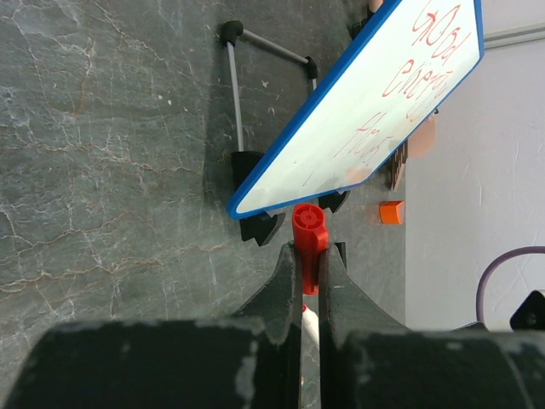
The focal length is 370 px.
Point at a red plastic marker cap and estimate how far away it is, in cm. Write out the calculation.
Pixel: (307, 216)
Edges: (297, 250), (325, 247)
Apparent size = √((325 − 297)² + (250 − 247)²) = 28 px
Actual size ≈ 1.0 cm
Depth = focal length × actual size ÷ apparent size = 370 × 1.0 ÷ 28 = 13.2 cm
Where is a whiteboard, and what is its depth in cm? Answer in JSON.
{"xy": [413, 54], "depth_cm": 25.0}
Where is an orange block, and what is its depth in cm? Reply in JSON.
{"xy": [390, 208], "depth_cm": 64.8}
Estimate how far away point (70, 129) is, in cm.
17.4
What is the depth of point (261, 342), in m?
0.038
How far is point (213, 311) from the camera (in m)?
0.261
